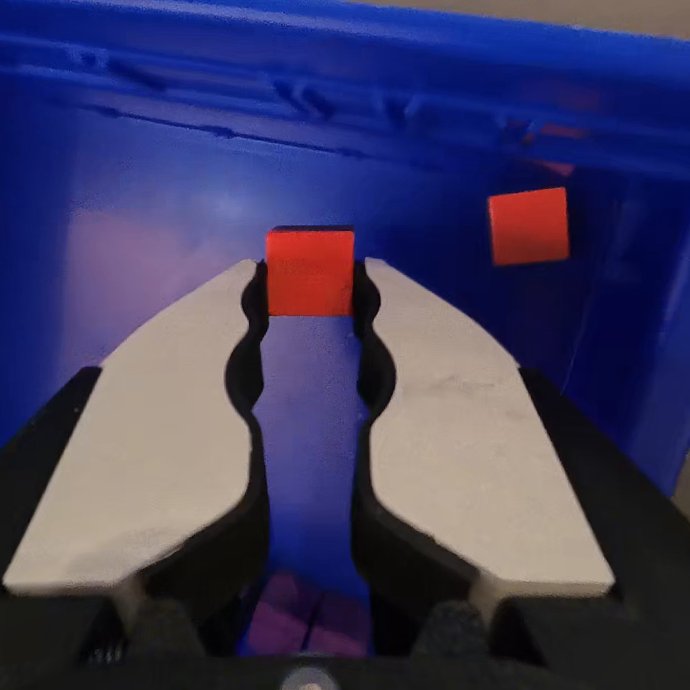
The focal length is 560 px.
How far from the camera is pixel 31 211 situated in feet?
0.706

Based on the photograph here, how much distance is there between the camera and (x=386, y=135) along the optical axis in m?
0.159

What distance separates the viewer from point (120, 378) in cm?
8.9

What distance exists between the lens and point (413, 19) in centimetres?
8.1

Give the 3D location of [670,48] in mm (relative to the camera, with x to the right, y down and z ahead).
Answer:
(43, -40, 75)

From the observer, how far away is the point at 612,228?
0.562ft

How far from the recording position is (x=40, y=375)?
0.233 metres

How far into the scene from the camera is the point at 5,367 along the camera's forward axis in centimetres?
23.5

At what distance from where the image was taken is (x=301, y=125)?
0.171m

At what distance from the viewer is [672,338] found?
133 millimetres
